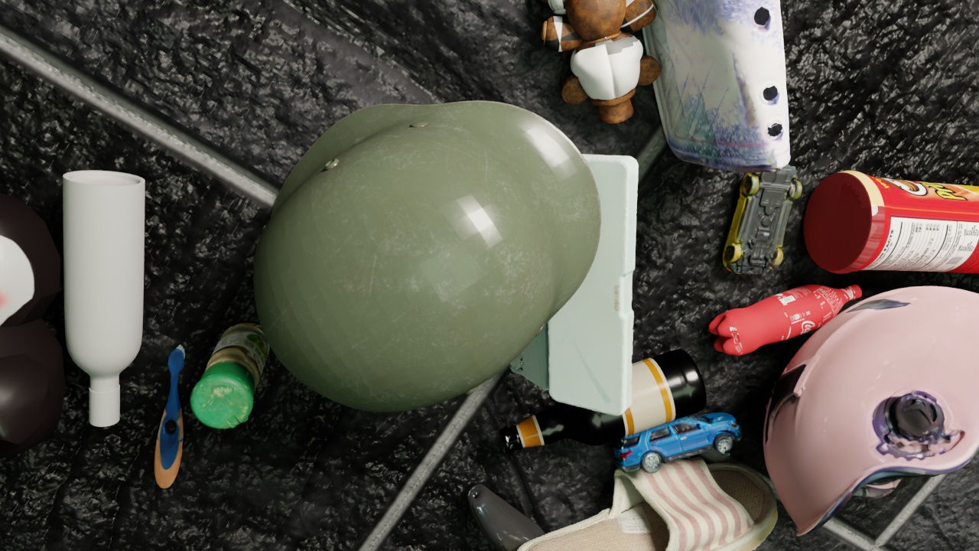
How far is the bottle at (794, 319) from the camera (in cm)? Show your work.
Edge pixels: (714, 341), (861, 290)
Physical span ≈ 14.2 cm
Span in the image = √((861 - 714)² + (341 - 290)²) = 156 px
Focal length ≈ 700 px
Distance from the camera = focal length × physical span / span in the image = 700 × 14.2 / 156 = 63.7 cm
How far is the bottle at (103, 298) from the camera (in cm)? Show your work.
Edge pixels: (103, 171), (103, 427)
Physical span ≈ 19.3 cm
Span in the image = 427 - 171 = 256 px
Distance from the camera = focal length × physical span / span in the image = 700 × 19.3 / 256 = 52.8 cm
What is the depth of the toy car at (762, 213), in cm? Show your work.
Edge pixels: (776, 169), (749, 274)
Physical span ≈ 9.4 cm
Span in the image = √((776 - 749)² + (274 - 169)²) = 108 px
Distance from the camera = focal length × physical span / span in the image = 700 × 9.4 / 108 = 60.9 cm
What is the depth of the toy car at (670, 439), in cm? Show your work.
Edge pixels: (614, 458), (740, 427)
Physical span ≈ 12.1 cm
Span in the image = √((740 - 614)² + (458 - 427)²) = 130 px
Distance from the camera = focal length × physical span / span in the image = 700 × 12.1 / 130 = 65.2 cm
